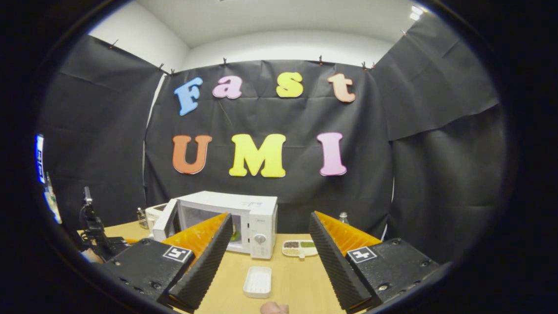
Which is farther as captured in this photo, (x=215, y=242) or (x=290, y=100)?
(x=290, y=100)

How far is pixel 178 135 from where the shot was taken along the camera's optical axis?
94.9 cm

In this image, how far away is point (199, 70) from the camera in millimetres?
1016

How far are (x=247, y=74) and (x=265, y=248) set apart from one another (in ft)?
3.980

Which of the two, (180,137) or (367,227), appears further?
(180,137)

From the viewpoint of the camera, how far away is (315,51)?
1.208m

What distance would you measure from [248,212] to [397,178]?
35.89 inches

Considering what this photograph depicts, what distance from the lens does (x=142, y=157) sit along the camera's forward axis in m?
0.860

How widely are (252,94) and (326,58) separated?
2.506 feet

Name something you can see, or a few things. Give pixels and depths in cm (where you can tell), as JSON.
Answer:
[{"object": "white rectangular dish", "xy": [258, 281]}, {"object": "white microwave", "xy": [251, 218], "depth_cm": 46.9}]

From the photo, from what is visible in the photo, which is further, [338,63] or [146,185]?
[338,63]

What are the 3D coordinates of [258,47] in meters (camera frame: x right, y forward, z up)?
(-0.217, 1.425, 1.486)

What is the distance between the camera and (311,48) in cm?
125.3

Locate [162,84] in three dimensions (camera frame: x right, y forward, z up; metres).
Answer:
(-1.047, 0.980, 0.747)

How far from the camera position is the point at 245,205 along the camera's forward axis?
0.564 metres

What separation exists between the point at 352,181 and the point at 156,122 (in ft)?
4.969

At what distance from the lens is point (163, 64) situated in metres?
0.901

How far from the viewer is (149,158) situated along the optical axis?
2.963ft
